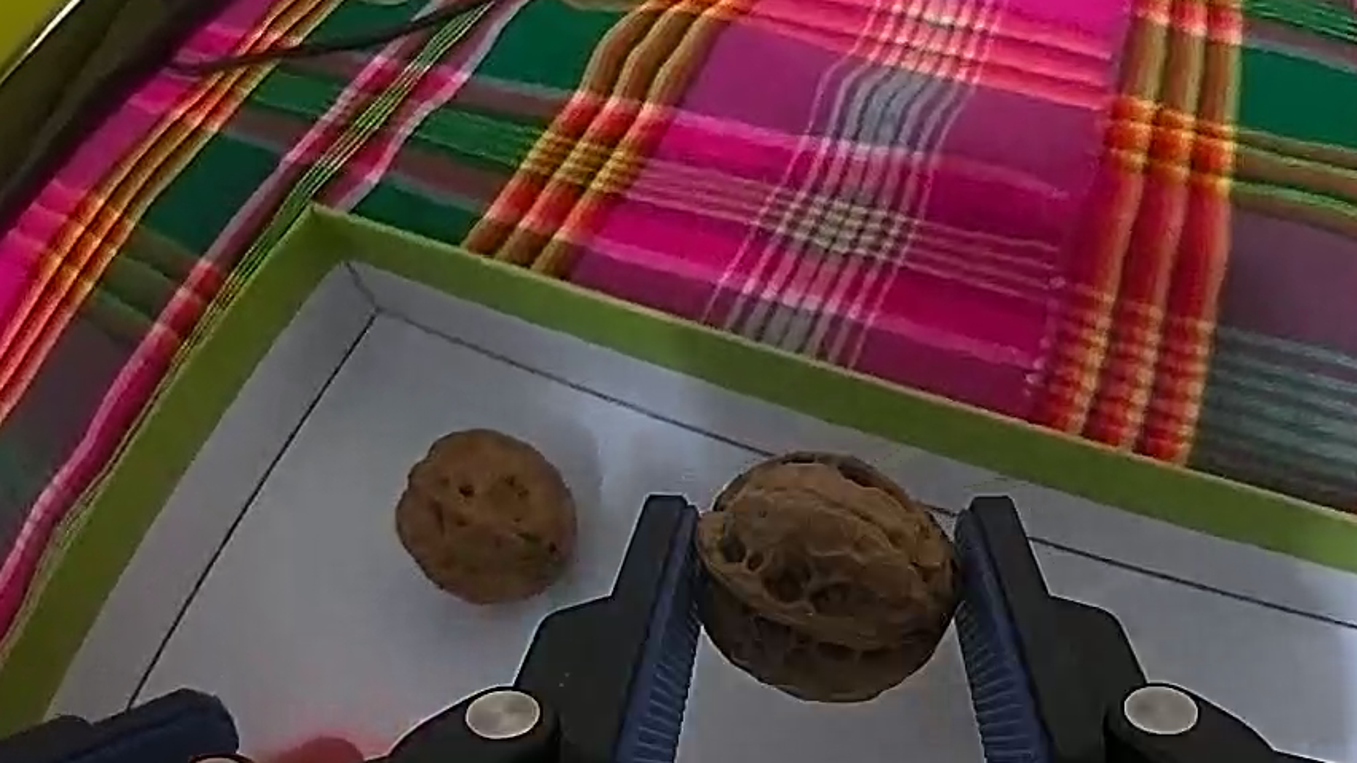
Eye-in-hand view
- With the least rotation, the arm should get the black phone off the edge of the image. Should the camera yaw left or right?
- right
- Suppose the walnut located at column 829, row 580 is dragged straight away from the black phone. Which way does it move in the camera's view, left or right?
- right
- If a loop walks image rows from top to bottom, which of the walnut or the black phone does it hit last?
- the walnut
- A horizontal line sweeps down the photo from the top edge. Which of the black phone or the walnut does it touch first?
- the black phone
- In a re-render with exponential distance fog, which would show stronger contrast, the walnut or the black phone?
- the walnut
